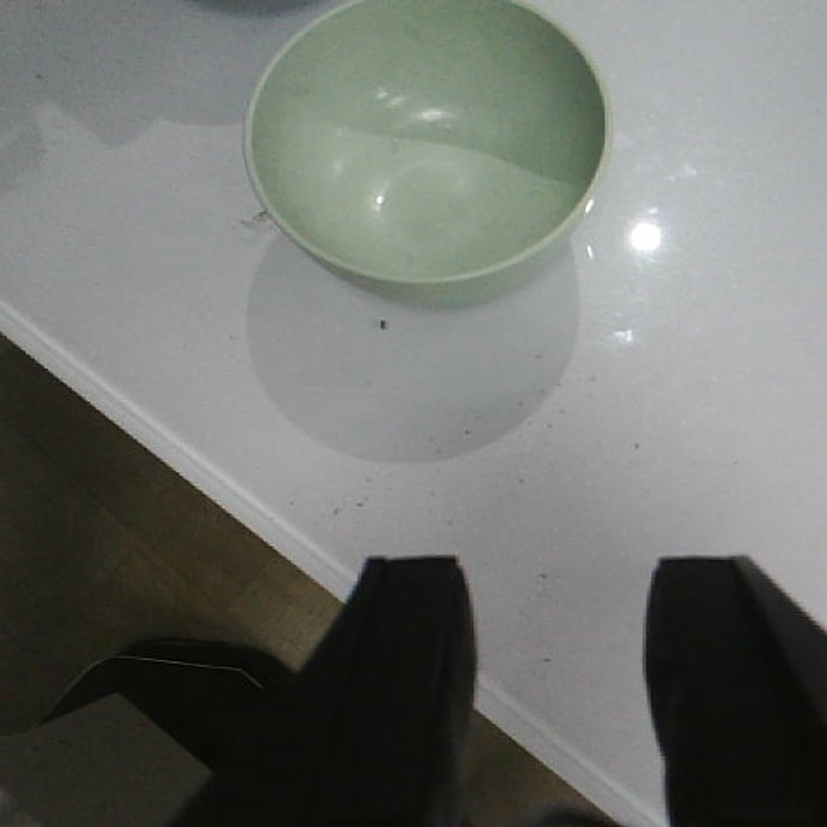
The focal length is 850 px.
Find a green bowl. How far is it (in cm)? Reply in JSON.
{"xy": [428, 133], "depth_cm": 37.5}
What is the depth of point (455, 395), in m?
0.339
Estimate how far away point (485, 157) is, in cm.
37.3
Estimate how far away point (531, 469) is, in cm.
32.7
